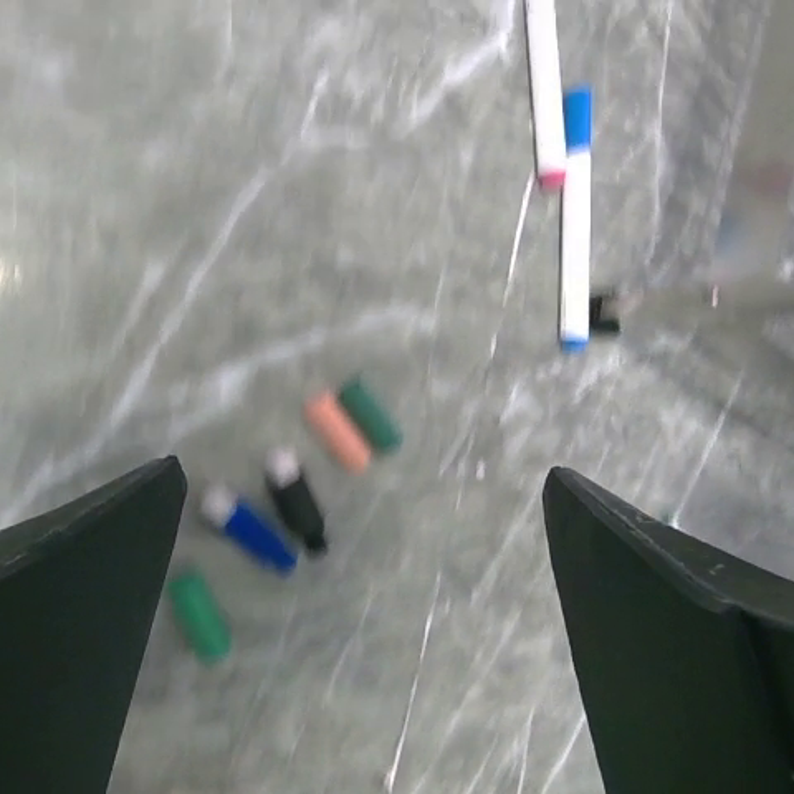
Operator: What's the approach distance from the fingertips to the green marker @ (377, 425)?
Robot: Along the gripper's pointing direction, the green marker @ (377, 425) lies ahead of the fingertips by 0.069 m.
